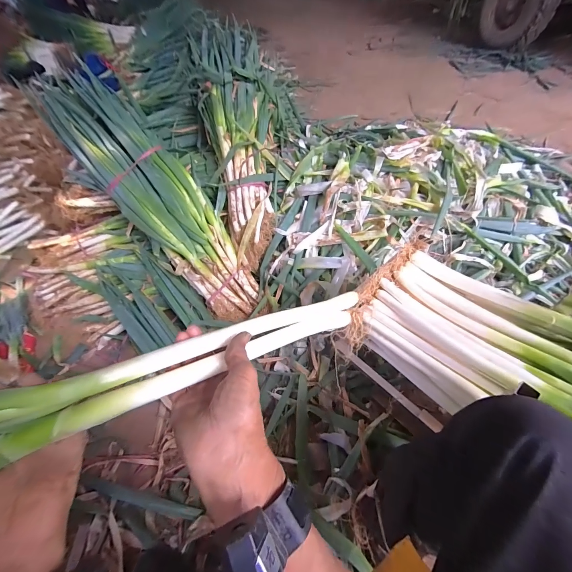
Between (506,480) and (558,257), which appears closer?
(506,480)

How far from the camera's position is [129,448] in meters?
0.821

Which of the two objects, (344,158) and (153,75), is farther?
(153,75)

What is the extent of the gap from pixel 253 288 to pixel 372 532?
0.706 m

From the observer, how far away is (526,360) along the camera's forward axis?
508 millimetres

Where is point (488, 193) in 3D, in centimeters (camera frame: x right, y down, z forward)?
(75.9, -34.8, 104.6)

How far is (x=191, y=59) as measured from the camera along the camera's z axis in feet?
3.821

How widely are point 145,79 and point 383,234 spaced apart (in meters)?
2.379

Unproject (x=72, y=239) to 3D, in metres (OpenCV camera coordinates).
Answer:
(-0.834, -0.182, 1.094)

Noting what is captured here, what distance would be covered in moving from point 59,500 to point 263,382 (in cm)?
63.9

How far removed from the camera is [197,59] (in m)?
1.144

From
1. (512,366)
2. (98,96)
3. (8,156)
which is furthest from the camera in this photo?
(8,156)

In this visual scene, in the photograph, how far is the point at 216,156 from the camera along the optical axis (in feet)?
3.541

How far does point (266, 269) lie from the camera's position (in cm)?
103.2

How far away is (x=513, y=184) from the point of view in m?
1.077

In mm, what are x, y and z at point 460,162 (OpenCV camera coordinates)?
(670, -477, 1075)

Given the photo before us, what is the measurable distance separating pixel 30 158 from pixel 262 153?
56.97 inches

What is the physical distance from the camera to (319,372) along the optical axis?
823mm

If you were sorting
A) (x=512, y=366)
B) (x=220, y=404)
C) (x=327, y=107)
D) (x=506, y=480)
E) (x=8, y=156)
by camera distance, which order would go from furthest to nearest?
(x=327, y=107) → (x=8, y=156) → (x=512, y=366) → (x=506, y=480) → (x=220, y=404)

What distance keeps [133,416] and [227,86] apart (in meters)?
1.192

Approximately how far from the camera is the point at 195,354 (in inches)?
12.53

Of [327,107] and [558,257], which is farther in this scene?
[327,107]

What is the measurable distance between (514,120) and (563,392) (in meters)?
2.421
